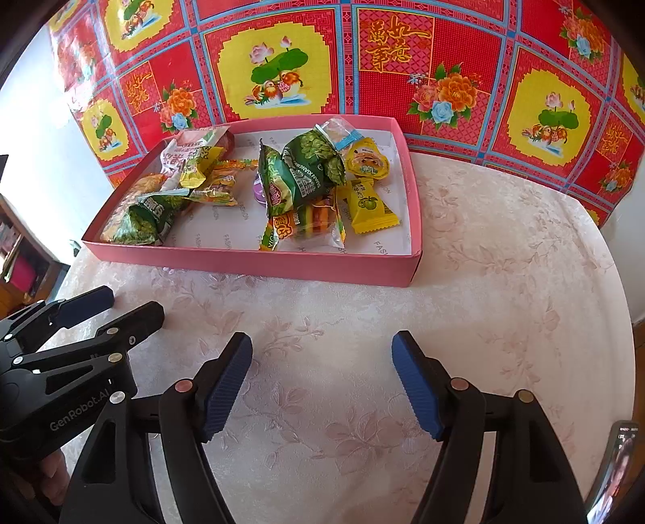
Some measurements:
which is nearer, the surface at (326,374) or the red patterned wall covering at (403,81)
Write "can't see it" for anything that's not in the picture. the surface at (326,374)
Depth reading at the surface at (268,435)? 3.9 inches
Quick one: depth of the surface at (424,87)? 6.6 inches
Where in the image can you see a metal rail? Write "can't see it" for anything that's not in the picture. can't see it
